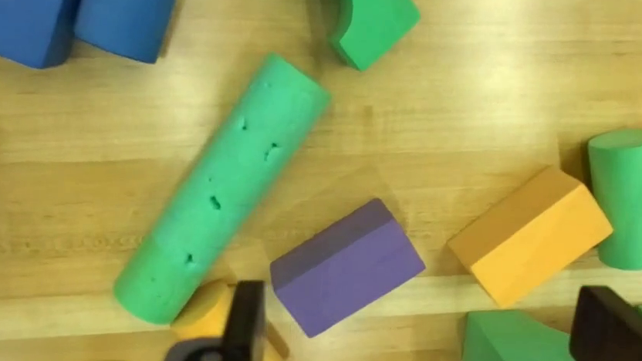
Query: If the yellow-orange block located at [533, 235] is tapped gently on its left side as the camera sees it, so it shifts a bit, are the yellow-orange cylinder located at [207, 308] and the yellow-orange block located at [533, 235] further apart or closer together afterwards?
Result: further apart
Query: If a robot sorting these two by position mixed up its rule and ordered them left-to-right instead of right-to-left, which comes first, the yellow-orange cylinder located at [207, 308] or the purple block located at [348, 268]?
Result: the yellow-orange cylinder
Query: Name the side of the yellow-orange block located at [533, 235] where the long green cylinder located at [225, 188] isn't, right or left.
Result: right
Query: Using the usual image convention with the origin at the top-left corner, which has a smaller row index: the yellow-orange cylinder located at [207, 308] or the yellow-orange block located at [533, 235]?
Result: the yellow-orange block
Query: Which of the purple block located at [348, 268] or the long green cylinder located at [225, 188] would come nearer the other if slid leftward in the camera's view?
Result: the purple block
